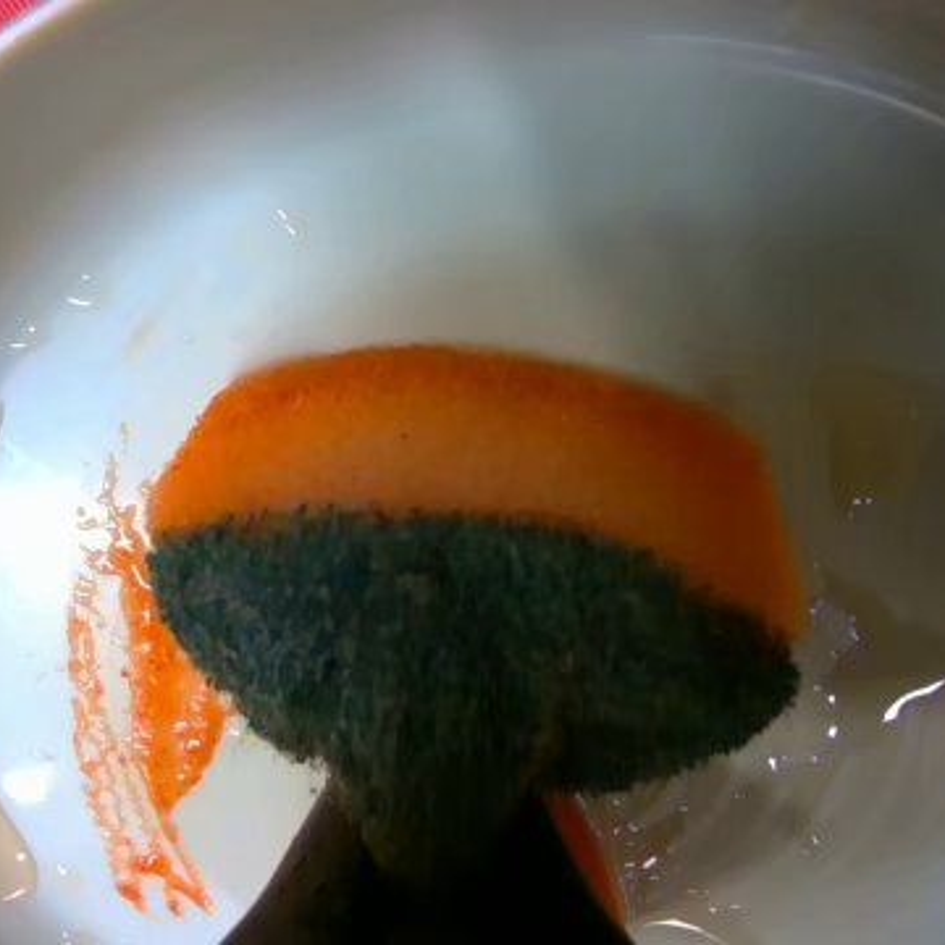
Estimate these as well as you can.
true width of the orange-and-green scouring sponge: 6 cm
